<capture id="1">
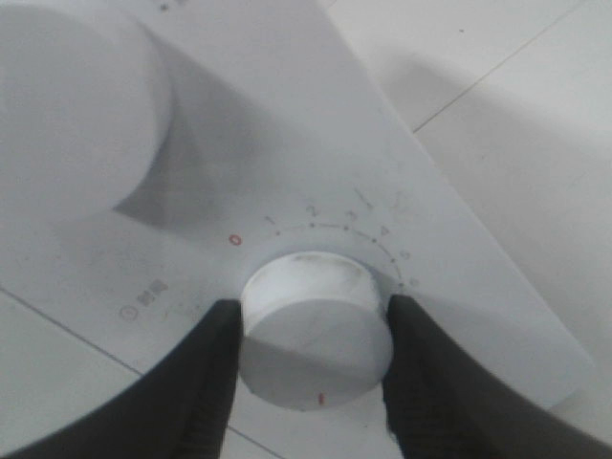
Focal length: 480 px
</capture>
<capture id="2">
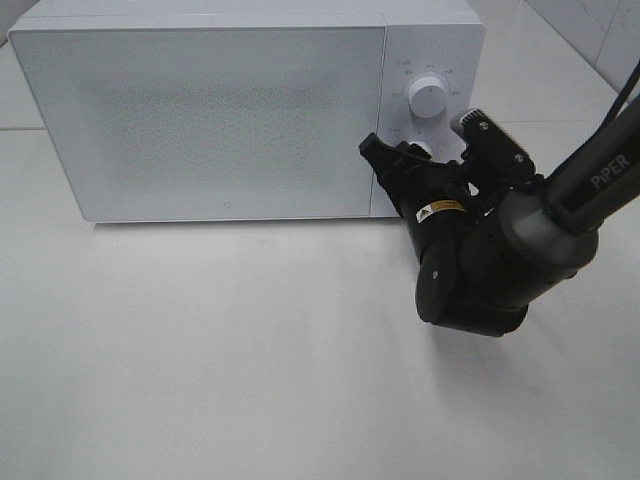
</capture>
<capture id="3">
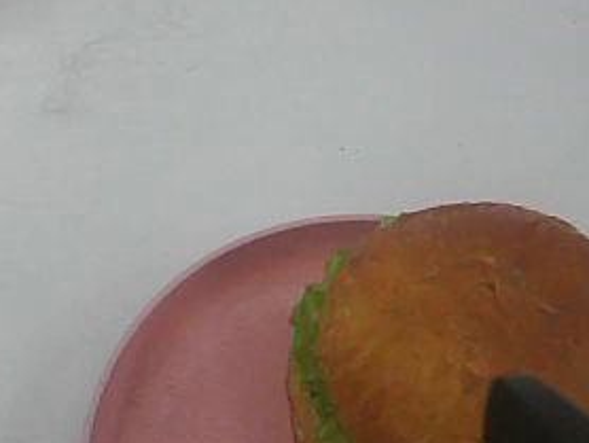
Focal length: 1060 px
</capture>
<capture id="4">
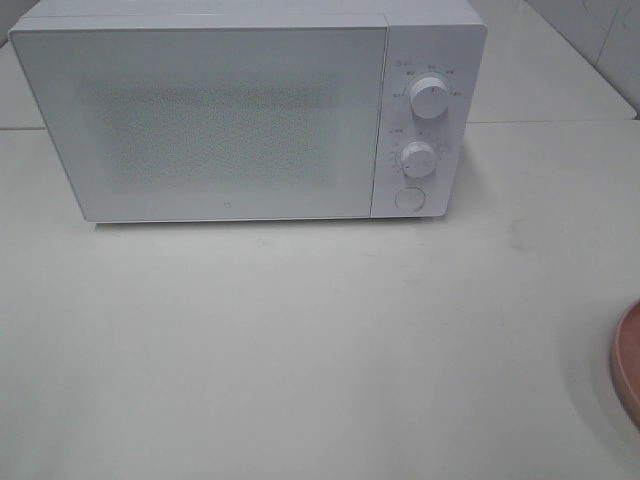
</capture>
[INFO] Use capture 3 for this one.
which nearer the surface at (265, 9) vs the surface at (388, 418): the surface at (388, 418)
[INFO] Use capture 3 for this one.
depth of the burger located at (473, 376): 0.300 metres
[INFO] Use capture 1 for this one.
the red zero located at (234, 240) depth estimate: 0.107 metres
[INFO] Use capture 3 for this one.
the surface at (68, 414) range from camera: 0.394 metres
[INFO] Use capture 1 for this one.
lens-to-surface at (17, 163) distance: 0.081 metres
